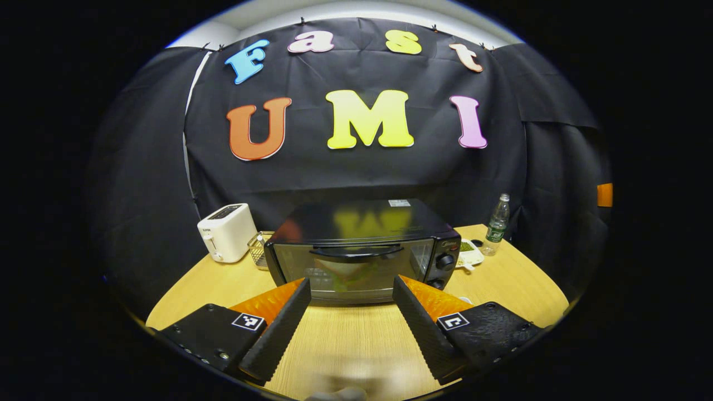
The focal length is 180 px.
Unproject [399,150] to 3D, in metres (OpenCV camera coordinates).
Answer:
(0.182, -0.246, 0.680)

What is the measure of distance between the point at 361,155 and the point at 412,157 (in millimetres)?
211

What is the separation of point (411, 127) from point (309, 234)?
25.50 inches

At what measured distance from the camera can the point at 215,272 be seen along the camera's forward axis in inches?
15.60

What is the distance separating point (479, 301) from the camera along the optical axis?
11.13 inches

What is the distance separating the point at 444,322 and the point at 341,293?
29.6 centimetres

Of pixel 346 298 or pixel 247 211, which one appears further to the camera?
pixel 247 211

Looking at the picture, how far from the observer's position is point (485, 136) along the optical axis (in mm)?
632

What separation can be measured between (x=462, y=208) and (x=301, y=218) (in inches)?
28.96

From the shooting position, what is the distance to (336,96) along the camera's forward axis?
2.009ft

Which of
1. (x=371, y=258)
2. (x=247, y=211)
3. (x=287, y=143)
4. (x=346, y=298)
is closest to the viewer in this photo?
(x=371, y=258)

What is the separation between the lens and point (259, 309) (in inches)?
3.18

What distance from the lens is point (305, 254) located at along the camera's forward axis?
0.898 feet

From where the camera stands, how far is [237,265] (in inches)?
17.79

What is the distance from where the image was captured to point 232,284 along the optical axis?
364mm

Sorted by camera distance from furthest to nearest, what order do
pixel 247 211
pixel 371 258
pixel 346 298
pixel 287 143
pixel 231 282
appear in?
pixel 287 143 → pixel 247 211 → pixel 231 282 → pixel 346 298 → pixel 371 258

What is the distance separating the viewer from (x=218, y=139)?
1.929ft

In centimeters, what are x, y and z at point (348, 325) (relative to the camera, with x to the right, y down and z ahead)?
(-1.1, 28.2, 28.2)

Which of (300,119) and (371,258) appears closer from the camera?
(371,258)

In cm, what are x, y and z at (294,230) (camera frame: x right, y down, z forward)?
(-11.1, 5.7, 31.1)

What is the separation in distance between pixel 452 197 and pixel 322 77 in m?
0.846

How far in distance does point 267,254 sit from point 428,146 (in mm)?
716

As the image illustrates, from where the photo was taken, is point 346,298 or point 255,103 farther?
point 255,103
